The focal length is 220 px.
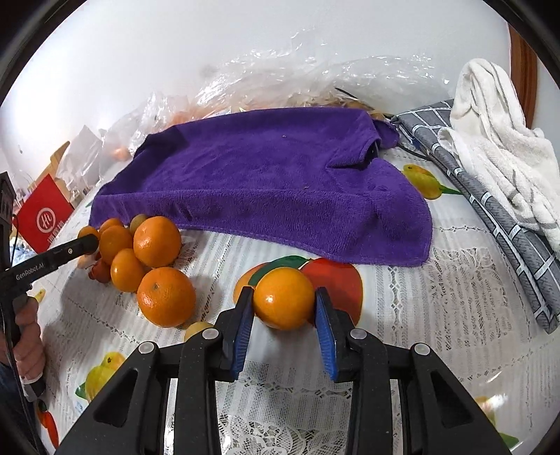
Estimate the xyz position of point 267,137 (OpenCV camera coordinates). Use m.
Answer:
(-0.024, -0.142, 0.280)

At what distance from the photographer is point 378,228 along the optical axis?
0.13 m

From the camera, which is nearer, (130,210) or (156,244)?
(156,244)

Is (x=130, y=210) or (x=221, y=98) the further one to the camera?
(x=221, y=98)

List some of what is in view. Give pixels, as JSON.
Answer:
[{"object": "red box", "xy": [44, 214]}, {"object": "grey checked cloth", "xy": [508, 217]}, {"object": "white towel", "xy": [497, 140]}]

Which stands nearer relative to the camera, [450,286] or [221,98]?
[450,286]

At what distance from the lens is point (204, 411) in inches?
1.58

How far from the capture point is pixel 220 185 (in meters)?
0.21

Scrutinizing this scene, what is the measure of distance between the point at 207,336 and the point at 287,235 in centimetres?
9.4

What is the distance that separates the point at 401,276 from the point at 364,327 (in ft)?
0.14

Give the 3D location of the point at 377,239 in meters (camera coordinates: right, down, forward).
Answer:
(0.060, 0.001, 0.130)

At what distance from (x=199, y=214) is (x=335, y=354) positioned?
146 mm

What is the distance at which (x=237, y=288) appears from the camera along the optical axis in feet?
0.46

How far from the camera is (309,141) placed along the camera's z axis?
253mm

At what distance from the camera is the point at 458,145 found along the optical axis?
0.15 m

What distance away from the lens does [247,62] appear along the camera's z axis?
0.29m

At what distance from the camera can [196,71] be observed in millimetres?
337

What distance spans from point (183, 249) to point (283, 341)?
0.11 metres
